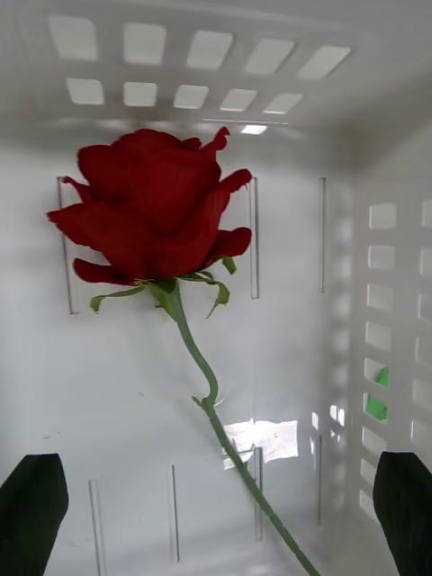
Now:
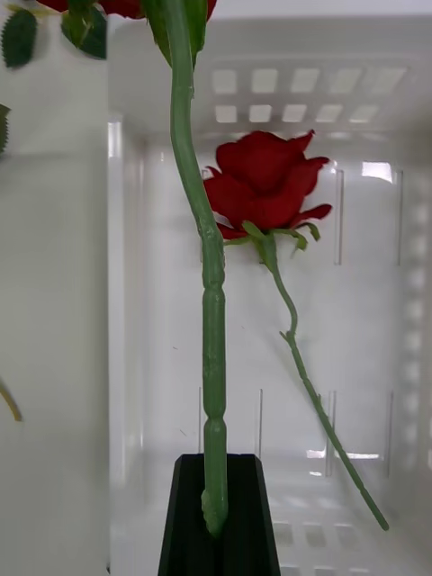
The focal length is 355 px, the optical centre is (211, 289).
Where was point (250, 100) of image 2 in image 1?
[124, 74]
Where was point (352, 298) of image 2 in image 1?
[274, 337]
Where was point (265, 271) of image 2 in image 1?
[165, 317]
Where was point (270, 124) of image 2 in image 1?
[156, 111]
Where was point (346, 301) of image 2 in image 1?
[268, 342]
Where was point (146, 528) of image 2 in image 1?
out of view
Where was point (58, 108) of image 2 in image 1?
out of view
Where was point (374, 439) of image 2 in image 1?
[304, 489]
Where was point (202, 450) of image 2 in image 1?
[101, 559]
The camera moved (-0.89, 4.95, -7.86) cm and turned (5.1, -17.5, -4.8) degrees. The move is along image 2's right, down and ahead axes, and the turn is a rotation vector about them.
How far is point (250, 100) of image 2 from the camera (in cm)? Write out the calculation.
In image 1: (124, 74)
Lens distortion: small
With the camera's turn undone = (124, 74) rotated by (-5.1, 17.5, 4.8) degrees = (251, 117)
Parallax in y = 117 - 100 = 17 px
Pixels from centre = 117 - 289 = -172 px
Depth = (focal length * move down - pixels from centre * move ahead) / parallax = (355 * 4.95 - (-172) * (-7.86)) / 17 = (1757.25 - 1351.92) / 17 = 405.33 / 17 = 23.8 cm
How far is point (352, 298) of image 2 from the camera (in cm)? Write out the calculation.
In image 1: (274, 337)
Lens distortion: small
With the camera's turn undone = (274, 337) rotated by (-5.1, 17.5, 4.8) degrees = (392, 388)
Parallax in y = 388 - 298 = 90 px
Pixels from centre = 388 - 289 = 99 px
Depth = (focal length * move down - pixels from centre * move ahead) / parallax = (355 * 4.95 - 99 * (-7.86)) / 90 = (1757.25 - (-778.14)) / 90 = 2535.39 / 90 = 28.2 cm
